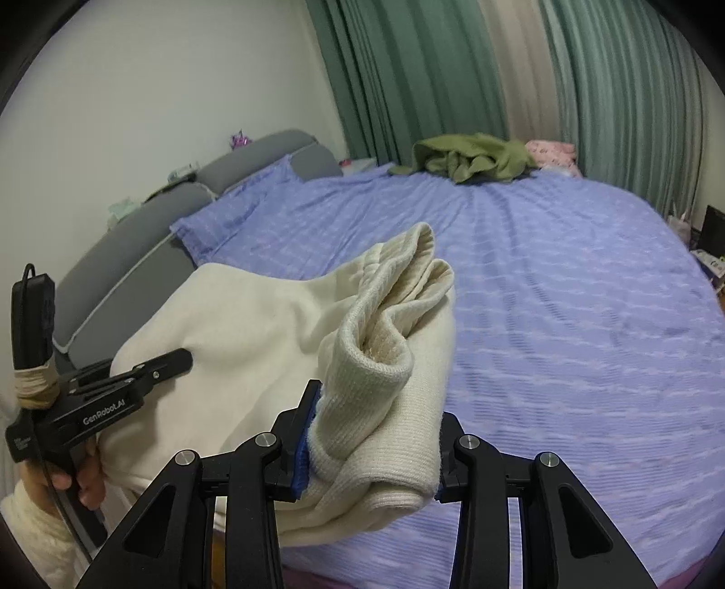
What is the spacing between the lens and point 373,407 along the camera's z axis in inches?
3.04

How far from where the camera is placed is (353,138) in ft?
6.858

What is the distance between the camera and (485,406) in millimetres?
409

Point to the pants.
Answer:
[254, 326]

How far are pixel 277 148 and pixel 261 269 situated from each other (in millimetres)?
904

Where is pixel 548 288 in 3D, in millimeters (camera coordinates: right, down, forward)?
(414, -52, 543)

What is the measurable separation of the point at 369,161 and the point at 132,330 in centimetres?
202.2

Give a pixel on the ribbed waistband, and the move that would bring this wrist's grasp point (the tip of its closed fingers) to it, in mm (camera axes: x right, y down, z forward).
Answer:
(385, 345), offset (5, -26, -38)

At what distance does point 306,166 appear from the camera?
1.343 metres

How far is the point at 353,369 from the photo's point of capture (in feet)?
0.244

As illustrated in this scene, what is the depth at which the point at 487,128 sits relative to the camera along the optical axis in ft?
5.390

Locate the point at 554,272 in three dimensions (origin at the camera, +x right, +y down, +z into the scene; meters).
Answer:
(0.462, -0.095, 0.574)

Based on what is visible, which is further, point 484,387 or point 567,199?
point 567,199

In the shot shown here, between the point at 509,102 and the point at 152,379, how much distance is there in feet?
7.645

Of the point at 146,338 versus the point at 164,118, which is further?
the point at 164,118

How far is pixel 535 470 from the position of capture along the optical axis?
0.062m

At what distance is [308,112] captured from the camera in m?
1.753

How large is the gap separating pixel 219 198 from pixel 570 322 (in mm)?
1274

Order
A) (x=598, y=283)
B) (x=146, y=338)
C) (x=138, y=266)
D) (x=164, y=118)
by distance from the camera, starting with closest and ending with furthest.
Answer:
1. (x=146, y=338)
2. (x=598, y=283)
3. (x=138, y=266)
4. (x=164, y=118)
